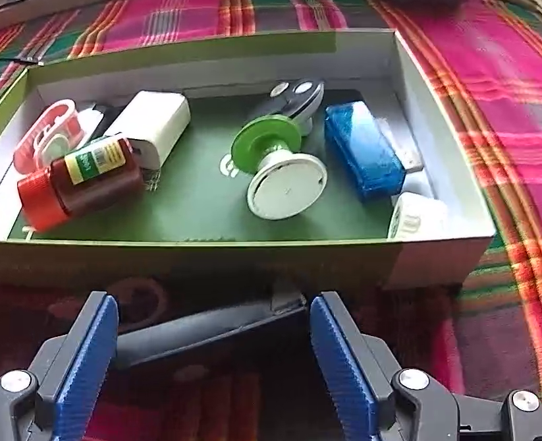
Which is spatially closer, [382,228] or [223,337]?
[223,337]

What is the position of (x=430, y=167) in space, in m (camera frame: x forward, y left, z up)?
(0.187, -0.079, 0.025)

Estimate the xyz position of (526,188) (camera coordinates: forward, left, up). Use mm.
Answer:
(186, -138, 15)

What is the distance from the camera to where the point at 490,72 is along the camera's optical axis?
25.8cm

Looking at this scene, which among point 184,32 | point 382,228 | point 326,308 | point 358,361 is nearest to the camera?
point 358,361

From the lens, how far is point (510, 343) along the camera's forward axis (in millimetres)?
138

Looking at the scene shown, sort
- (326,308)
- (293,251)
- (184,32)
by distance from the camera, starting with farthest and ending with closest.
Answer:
(184,32) → (293,251) → (326,308)

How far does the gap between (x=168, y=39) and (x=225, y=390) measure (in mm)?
272

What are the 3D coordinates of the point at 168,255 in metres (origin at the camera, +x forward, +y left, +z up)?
(0.132, 0.034, -0.012)

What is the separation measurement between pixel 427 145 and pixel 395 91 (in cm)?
5.7

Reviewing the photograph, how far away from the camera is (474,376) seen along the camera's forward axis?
0.133 m

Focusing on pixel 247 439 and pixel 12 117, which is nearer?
pixel 247 439

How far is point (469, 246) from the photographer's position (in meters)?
0.133

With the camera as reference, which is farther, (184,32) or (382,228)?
(184,32)

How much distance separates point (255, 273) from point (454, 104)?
0.176 meters

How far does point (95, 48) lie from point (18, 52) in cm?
10.9

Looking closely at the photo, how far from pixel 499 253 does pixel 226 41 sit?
0.604 feet

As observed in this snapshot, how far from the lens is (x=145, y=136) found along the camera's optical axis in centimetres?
18.5

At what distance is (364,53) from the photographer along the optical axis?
0.224 metres

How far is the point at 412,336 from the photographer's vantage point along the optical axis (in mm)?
145

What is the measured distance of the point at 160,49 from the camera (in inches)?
8.67

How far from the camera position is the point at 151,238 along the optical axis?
0.174m

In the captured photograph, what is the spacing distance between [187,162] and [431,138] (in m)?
0.123
